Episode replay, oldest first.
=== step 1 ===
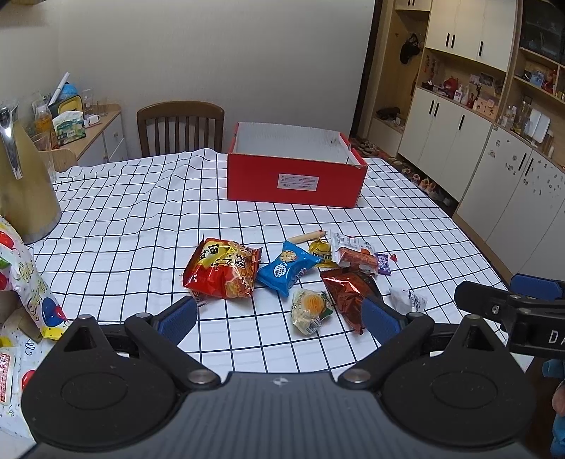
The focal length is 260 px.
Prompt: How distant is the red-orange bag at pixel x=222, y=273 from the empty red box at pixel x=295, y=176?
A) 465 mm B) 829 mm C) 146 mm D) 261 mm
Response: D)

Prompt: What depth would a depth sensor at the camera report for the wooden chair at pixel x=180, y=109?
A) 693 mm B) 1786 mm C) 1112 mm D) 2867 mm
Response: C)

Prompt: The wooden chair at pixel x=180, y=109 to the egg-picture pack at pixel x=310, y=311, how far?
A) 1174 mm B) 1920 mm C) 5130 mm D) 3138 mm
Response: A)

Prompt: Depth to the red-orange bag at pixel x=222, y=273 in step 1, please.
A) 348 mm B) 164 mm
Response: A)

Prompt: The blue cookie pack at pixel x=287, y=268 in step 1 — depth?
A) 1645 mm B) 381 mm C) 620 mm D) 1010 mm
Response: B)

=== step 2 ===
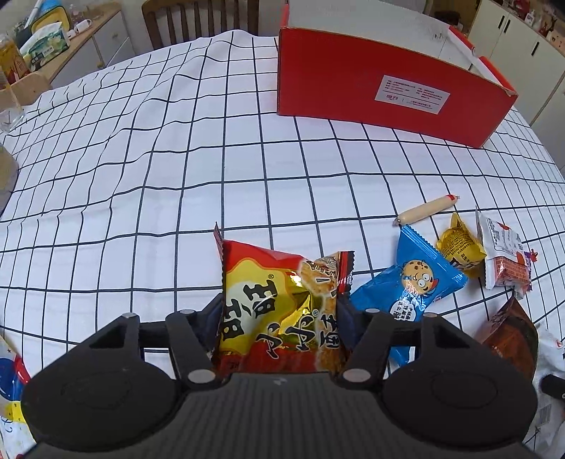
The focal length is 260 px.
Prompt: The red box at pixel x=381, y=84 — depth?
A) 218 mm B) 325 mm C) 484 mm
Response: A)

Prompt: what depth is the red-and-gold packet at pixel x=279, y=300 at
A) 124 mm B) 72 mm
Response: A)

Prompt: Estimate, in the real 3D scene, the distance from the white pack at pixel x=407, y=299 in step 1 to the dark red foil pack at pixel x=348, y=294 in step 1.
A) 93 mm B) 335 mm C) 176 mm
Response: A)

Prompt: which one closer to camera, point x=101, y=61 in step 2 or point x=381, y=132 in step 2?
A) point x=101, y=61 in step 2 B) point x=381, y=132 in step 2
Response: B)

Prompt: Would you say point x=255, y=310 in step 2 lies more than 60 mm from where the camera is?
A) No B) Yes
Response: B)

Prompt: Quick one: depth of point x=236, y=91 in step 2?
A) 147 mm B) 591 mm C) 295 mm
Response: C)

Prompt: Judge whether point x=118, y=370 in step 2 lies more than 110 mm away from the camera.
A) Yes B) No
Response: B)

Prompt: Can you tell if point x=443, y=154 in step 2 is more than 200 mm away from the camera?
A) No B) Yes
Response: B)

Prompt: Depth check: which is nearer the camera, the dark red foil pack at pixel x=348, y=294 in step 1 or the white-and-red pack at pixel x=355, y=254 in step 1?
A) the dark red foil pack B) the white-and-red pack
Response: A)

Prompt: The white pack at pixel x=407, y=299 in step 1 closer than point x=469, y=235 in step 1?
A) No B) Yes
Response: B)

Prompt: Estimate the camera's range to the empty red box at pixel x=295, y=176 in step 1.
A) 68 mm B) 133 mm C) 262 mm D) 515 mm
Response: D)

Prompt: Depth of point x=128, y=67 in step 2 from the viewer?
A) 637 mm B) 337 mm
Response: B)

